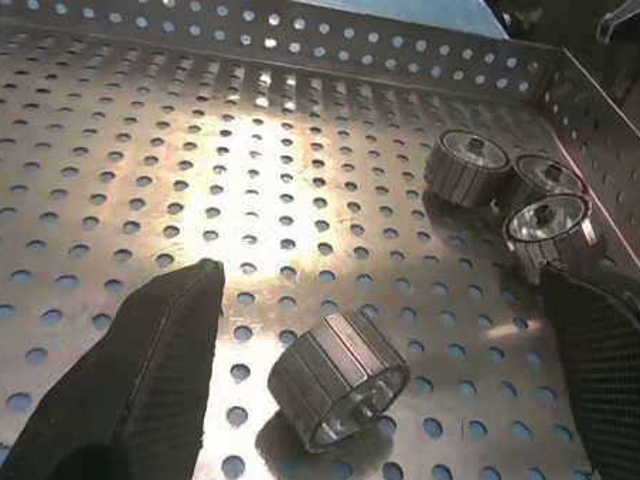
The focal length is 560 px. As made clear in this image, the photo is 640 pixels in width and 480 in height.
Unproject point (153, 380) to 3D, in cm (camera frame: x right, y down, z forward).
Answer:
(-2.1, 1.8, 6.9)

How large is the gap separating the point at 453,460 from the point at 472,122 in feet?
0.727

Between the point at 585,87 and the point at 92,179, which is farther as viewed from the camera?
the point at 585,87

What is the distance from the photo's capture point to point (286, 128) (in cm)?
28.5

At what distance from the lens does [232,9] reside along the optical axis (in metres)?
0.315

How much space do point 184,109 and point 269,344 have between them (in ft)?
0.479

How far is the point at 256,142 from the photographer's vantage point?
26.8cm

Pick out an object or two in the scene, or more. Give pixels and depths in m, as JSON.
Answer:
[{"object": "lone metal roller", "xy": [340, 380], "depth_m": 0.144}]

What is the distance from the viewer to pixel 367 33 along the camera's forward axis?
1.090ft

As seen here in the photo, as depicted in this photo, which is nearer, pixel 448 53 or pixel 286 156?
pixel 286 156

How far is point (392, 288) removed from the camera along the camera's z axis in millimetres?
211

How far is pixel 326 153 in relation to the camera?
10.67 inches

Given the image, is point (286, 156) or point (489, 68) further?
point (489, 68)

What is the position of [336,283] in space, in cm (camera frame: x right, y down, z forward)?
(0.6, 1.6, 20.7)

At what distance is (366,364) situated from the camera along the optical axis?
0.479 ft

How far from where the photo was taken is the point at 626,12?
0.149 metres

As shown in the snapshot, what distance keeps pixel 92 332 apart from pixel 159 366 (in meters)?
0.113
